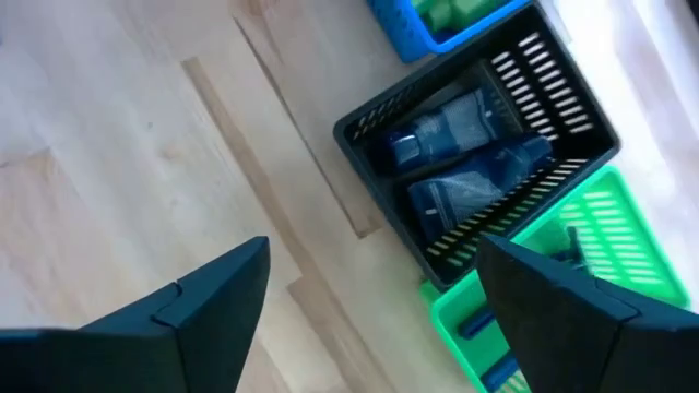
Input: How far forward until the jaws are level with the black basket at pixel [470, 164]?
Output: Something like 0.137 metres.
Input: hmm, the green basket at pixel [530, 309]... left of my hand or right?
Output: For the green basket at pixel [530, 309], it's right.
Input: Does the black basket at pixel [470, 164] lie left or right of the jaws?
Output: Right for the black basket at pixel [470, 164].
